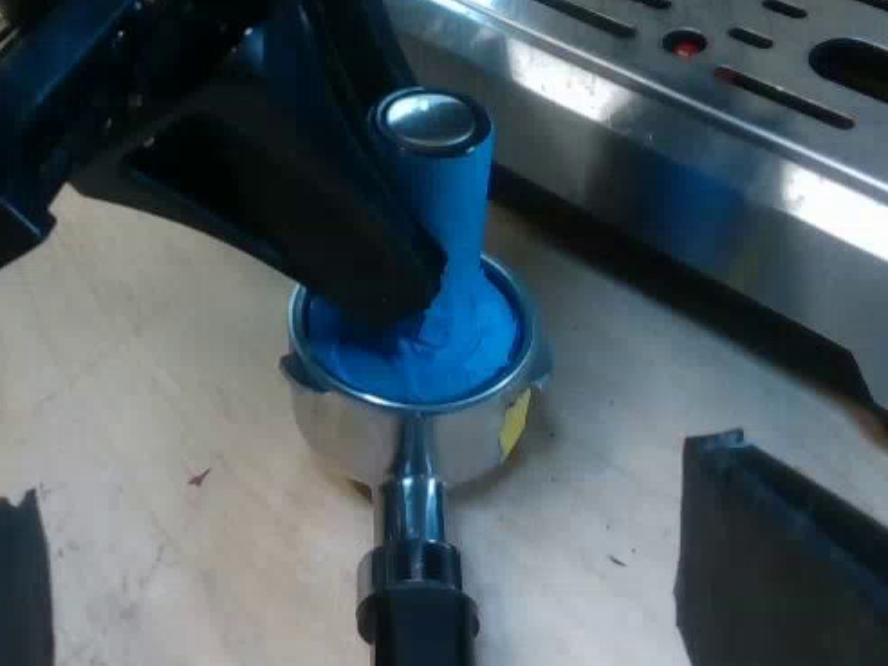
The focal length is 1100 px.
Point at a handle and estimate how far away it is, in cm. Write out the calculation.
Position in the image: (419, 627)
Endpoints: (374, 647), (471, 647)
Apparent span = 471 - 374 = 97 px
Real span: about 1.9 cm
Depth = focal length * real span / apparent span = 1100 * 1.9 / 97 = 21.5 cm
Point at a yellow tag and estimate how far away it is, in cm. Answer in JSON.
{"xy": [515, 416], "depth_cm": 25.2}
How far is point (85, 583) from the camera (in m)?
0.267
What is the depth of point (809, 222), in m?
0.246
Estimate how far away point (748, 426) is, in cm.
27.2
